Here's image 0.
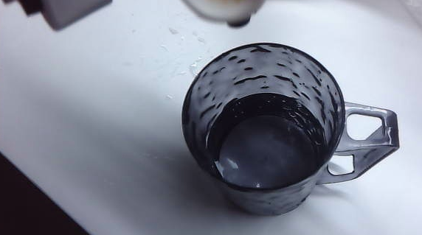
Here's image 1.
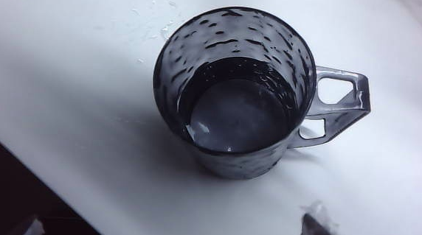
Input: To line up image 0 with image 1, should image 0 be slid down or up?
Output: up
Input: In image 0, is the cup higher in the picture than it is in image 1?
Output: no
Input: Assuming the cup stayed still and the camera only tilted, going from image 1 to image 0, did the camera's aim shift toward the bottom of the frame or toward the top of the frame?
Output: toward the top of the frame
